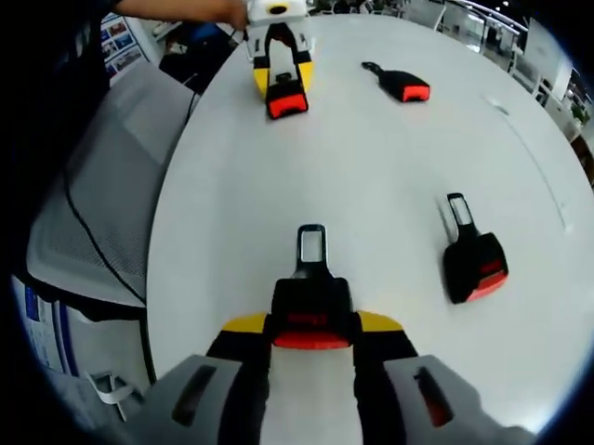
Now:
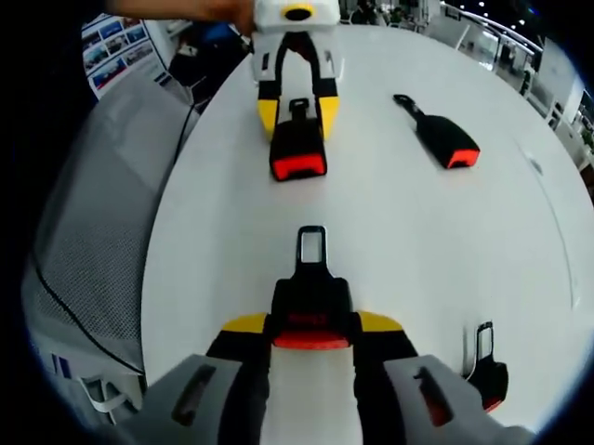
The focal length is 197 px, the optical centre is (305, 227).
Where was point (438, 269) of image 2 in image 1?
[400, 160]
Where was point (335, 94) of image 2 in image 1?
[309, 60]
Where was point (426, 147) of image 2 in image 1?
[387, 92]
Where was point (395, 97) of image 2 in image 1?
[363, 64]
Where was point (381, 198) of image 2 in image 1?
[349, 121]
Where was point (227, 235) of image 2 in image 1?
[233, 158]
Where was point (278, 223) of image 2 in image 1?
[273, 143]
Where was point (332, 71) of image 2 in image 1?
[306, 46]
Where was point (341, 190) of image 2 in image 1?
[319, 119]
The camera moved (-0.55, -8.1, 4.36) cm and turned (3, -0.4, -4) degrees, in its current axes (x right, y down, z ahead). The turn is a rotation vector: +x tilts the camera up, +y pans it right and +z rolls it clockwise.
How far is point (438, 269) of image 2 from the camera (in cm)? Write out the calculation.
Match in image 1: (400, 160)
Lens distortion: too large to triangulate
Estimated depth ≈ 12.1 cm
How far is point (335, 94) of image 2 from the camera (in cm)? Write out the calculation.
Match in image 1: (309, 60)
Lens distortion: too large to triangulate
Estimated depth ≈ 16.5 cm
